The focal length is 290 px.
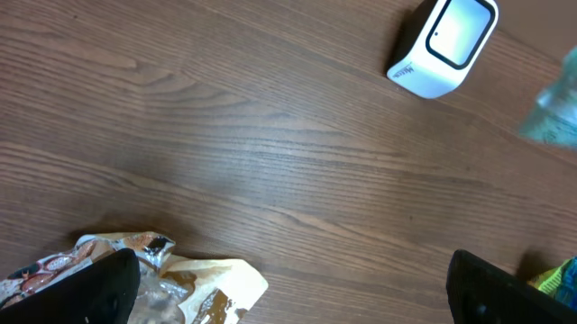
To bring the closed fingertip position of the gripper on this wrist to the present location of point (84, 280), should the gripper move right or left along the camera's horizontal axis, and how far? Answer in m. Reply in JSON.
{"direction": "left", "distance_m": 0.048}

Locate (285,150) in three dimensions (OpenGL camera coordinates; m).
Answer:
(-0.007, 0.016, -0.378)

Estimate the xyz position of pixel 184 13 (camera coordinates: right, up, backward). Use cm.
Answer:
(-12.6, 17.7, -34.4)

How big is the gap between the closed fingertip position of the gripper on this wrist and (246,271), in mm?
272

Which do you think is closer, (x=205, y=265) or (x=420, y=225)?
(x=205, y=265)

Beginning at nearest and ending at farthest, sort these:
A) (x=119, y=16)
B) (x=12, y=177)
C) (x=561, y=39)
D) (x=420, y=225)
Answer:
1. (x=12, y=177)
2. (x=119, y=16)
3. (x=420, y=225)
4. (x=561, y=39)

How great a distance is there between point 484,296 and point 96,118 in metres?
0.37

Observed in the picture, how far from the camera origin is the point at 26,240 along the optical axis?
11.67 inches

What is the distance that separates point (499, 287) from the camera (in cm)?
6.9

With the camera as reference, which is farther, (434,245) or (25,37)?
(434,245)

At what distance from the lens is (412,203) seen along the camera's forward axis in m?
0.43

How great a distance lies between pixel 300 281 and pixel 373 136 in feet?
0.73

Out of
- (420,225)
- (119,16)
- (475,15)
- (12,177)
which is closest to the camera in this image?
(12,177)

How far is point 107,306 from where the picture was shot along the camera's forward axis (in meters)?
0.07

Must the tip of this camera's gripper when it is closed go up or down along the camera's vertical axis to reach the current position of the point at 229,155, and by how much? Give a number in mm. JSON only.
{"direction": "up", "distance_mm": 43}

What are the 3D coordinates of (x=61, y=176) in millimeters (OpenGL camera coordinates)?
(-242, -15, -306)

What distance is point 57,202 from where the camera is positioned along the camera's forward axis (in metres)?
0.30

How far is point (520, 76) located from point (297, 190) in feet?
1.47

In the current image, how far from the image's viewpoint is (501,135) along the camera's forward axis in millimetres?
488

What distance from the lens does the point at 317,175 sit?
39.0 centimetres

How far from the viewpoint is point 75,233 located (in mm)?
309

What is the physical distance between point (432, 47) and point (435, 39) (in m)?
0.01

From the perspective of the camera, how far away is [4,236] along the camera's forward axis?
29.1cm

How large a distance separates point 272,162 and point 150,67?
7.10 inches

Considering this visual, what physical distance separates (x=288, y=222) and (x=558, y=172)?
0.52 meters

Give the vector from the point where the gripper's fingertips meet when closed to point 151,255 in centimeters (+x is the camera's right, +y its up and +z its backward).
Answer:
(-12.8, -5.2, -17.6)
